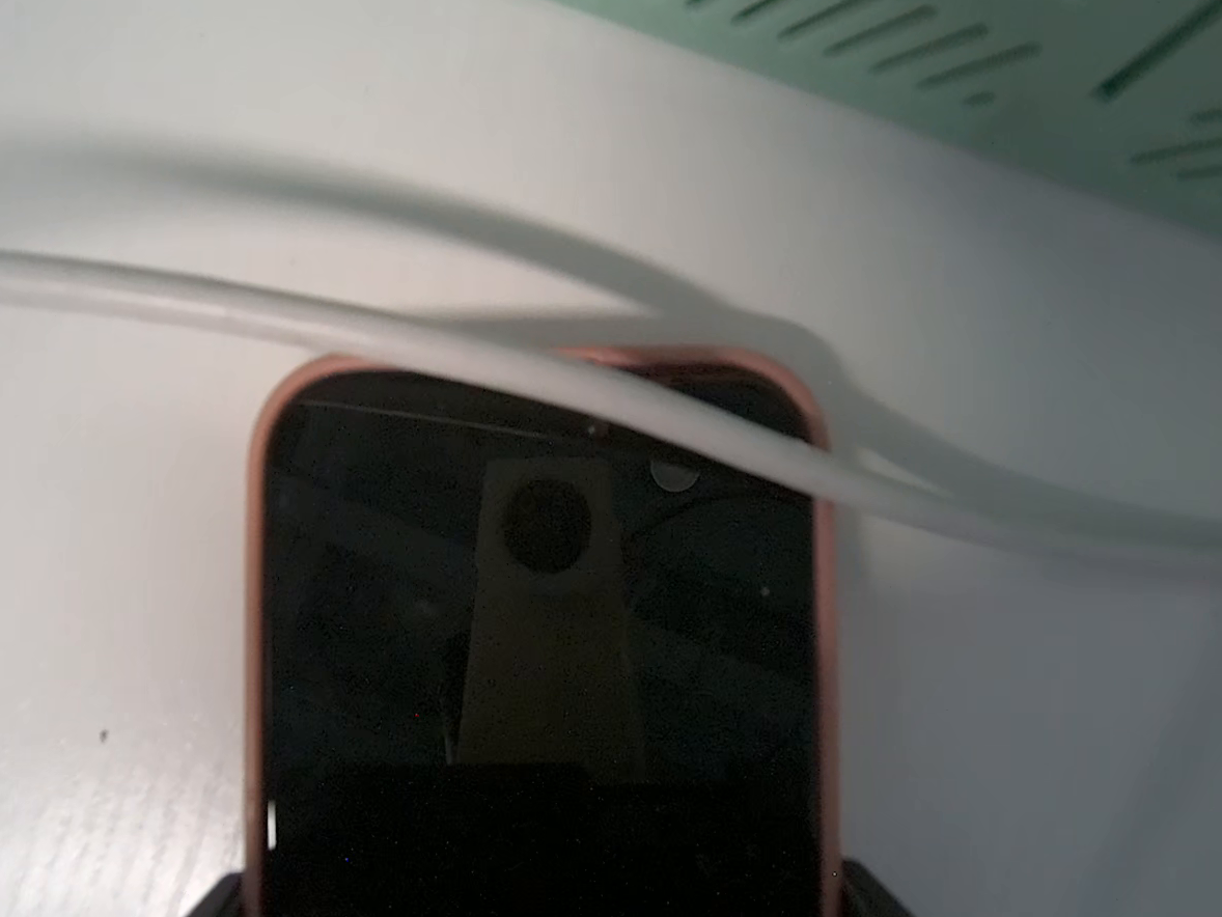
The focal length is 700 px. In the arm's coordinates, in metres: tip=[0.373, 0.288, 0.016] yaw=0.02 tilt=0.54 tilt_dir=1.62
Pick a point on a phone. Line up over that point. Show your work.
Phone: pixel (538, 603)
Going straight down, the gripper lands at: (527, 895)
Gap right in the picture ≈ 0.002 m
Gap up in the picture ≈ 0.038 m
Picture right, in the arm's axes = (cos(yaw), sin(yaw)) = (cos(0.02), sin(0.02)) = (1.000, 0.020)
Picture up, in the arm's axes = (-sin(yaw), cos(yaw)) = (-0.020, 1.000)
Move = gap right * picture right + gap up * picture up = 0.002 * (1.000, 0.020) + 0.038 * (-0.020, 1.000) = (0.001, 0.038) m
Target = tip + move = (0.373, 0.288) + (0.001, 0.038) = (0.374, 0.326) m
Length of the move = sqrt(0.001^2 + 0.038^2) = 0.038 m
Already lined up (within 0.02 m)? 0.038 >= 0.02, so no
